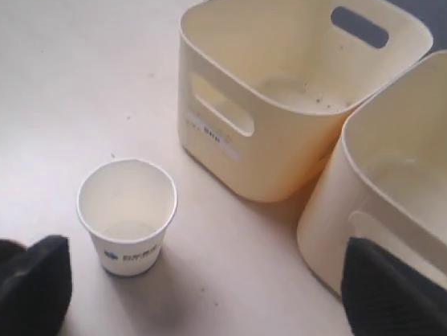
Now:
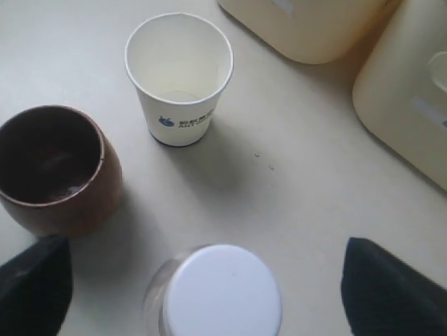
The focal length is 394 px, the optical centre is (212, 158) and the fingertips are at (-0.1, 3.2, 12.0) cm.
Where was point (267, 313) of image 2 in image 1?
out of view
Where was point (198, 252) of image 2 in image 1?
out of view
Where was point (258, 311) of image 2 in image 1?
out of view
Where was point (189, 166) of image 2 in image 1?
[134, 298]
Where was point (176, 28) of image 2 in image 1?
[128, 173]
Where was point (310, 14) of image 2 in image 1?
[253, 163]
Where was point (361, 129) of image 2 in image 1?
[304, 267]
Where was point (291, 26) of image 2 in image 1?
[239, 171]
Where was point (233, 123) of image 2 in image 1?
[183, 254]
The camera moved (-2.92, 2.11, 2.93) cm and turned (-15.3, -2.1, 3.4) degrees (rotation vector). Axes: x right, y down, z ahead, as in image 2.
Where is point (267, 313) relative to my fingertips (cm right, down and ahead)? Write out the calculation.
In image 1: out of view, so can't triangulate
Estimated depth ≈ 13.0 cm
Right of the camera = (x − centre x) × depth ÷ focal length = (267 − 212) × 13.0 ÷ 394 = 1.8 cm
Down from the camera = (y − centre y) × depth ÷ focal length = (313 − 158) × 13.0 ÷ 394 = 5.1 cm
Offset = (right, down, depth) − fingertips = (1.8, 5.1, 13.0) − (-0.1, 3.2, 12.0) = (1.9, 1.9, 1.0) cm
Between the fingers? no
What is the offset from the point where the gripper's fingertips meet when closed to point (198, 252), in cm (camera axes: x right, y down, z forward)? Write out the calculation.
In image 1: out of view, so can't triangulate
Estimated depth ≈ 13.8 cm
Right of the camera = (x − centre x) × depth ÷ focal length = (198 − 212) × 13.8 ÷ 394 = -0.5 cm
Down from the camera = (y − centre y) × depth ÷ focal length = (252 − 158) × 13.8 ÷ 394 = 3.3 cm
Offset = (right, down, depth) − fingertips = (-0.5, 3.3, 13.8) − (-0.1, 3.2, 12.0) = (-0.4, 0.1, 1.8) cm
Between the fingers? no
